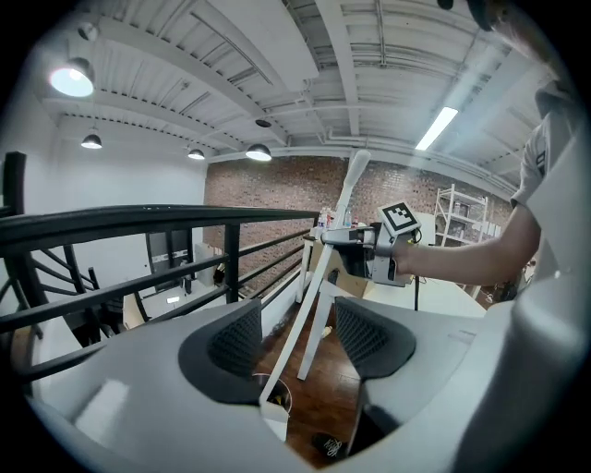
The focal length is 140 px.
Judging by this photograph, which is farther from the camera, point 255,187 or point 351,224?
point 255,187

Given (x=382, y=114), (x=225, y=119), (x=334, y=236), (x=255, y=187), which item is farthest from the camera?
(x=255, y=187)

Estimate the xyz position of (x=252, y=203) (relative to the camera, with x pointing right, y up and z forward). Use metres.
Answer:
(-1.431, 0.916, 4.381)

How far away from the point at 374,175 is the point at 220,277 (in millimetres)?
6110

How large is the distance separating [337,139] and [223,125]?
309.4cm

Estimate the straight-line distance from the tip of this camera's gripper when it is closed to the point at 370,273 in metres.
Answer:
0.207

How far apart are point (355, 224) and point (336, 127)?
9.417 feet

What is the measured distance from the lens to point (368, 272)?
0.262m

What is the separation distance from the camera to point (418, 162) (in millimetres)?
2417

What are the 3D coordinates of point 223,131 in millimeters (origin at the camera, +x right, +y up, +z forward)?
(-2239, 3092, 3479)

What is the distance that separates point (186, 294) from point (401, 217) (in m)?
6.701

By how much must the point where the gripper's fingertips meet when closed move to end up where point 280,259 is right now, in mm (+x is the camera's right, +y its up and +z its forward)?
(-146, -177, 1051)

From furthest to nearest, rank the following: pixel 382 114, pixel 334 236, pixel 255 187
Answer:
1. pixel 255 187
2. pixel 382 114
3. pixel 334 236

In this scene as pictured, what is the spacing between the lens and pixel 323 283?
52.3 cm

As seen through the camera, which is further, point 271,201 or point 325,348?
point 271,201

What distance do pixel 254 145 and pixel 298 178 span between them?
61.40 inches

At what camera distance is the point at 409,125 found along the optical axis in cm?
189.4

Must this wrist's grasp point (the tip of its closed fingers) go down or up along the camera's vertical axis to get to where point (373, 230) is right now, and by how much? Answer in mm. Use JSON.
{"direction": "up", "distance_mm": 56}

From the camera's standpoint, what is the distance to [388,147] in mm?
2457

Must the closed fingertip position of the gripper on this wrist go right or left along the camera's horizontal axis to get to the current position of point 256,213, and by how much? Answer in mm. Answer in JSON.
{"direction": "left", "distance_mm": 221}

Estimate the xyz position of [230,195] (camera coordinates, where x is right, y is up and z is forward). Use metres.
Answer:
(-2.420, 1.335, 4.750)

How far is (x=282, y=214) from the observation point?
98.9 centimetres

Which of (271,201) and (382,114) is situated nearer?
(382,114)

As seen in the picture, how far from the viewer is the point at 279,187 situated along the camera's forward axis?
12.900 feet

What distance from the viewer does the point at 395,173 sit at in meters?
2.702

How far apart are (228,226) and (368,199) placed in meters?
3.248

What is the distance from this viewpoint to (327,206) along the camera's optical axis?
3462mm
